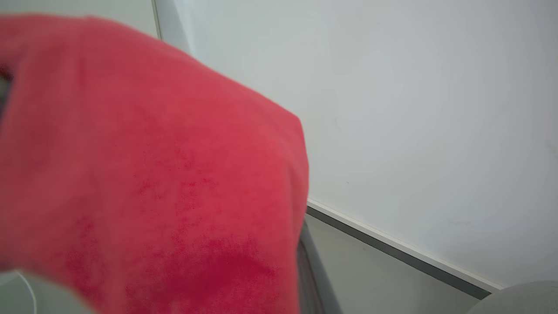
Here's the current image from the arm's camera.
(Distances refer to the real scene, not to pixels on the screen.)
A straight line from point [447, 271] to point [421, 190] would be 255 millimetres long.
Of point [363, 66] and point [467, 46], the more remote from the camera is point [363, 66].
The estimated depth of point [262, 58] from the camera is 659 millimetres.
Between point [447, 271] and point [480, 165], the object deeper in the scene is point [447, 271].
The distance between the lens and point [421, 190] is 535 millimetres.
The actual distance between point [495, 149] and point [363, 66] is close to 329 millimetres.
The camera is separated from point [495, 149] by 406 millimetres.
